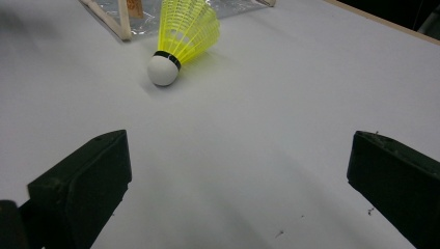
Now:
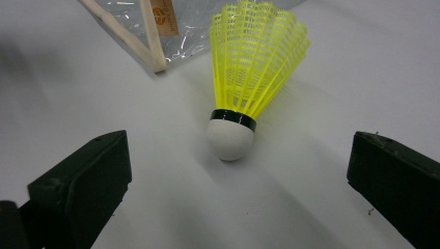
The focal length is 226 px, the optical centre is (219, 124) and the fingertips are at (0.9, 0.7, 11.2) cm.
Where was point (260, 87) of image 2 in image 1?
[184, 42]
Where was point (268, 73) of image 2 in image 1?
[188, 34]
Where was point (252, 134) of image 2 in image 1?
[177, 70]
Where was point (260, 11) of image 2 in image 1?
out of view
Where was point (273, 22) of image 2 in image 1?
[194, 5]
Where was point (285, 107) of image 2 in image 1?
[207, 66]
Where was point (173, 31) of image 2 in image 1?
[139, 15]
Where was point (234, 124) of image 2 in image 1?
[166, 59]
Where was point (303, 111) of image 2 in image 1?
[218, 70]
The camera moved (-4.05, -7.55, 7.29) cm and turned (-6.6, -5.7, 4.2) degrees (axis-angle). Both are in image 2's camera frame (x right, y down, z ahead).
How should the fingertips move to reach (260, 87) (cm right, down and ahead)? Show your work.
Match in image 1: (184, 42)
Lens distortion: small
With the camera's turn undone = (184, 42) rotated by (6.6, 5.7, -4.2) degrees = (199, 14)
Parallax in y = 14 - 87 = -73 px
Pixels from centre = 14 - 124 = -110 px
Depth = (focal length * move down - pixels from centre * move ahead) / parallax = (226 * (-7.55) - (-110) * 7.29) / (-73) = (-1706.3 - (-801.9)) / (-73) = -904.4 / (-73) = 12.4 cm
Right of the camera = (x - centre x) * depth / focal length = (260 - 219) * 12.4 / 226 = 2.2 cm
Down from the camera = (y - centre y) * depth / focal length = (87 - 124) * 12.4 / 226 = -2.0 cm
Offset = (right, down, depth) - fingertips = (2.2, -2.0, 12.4) - (0.9, 0.7, 11.2) = (1.3, -2.7, 1.2) cm
Between the fingers? no
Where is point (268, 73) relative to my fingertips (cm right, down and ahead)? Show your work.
Match in image 1: (188, 34)
Lens distortion: small
With the camera's turn undone = (188, 34) rotated by (6.6, 5.7, -4.2) degrees = (202, 5)
Parallax in y = 5 - 73 = -68 px
Pixels from centre = 5 - 124 = -119 px
Depth = (focal length * move down - pixels from centre * move ahead) / parallax = (226 * (-7.55) - (-119) * 7.29) / (-68) = (-1706.3 - (-867.51)) / (-68) = -838.79 / (-68) = 12.3 cm
Right of the camera = (x - centre x) * depth / focal length = (268 - 219) * 12.3 / 226 = 2.7 cm
Down from the camera = (y - centre y) * depth / focal length = (73 - 124) * 12.3 / 226 = -2.8 cm
Offset = (right, down, depth) - fingertips = (2.7, -2.8, 12.3) - (0.9, 0.7, 11.2) = (1.8, -3.5, 1.1) cm
Between the fingers? no
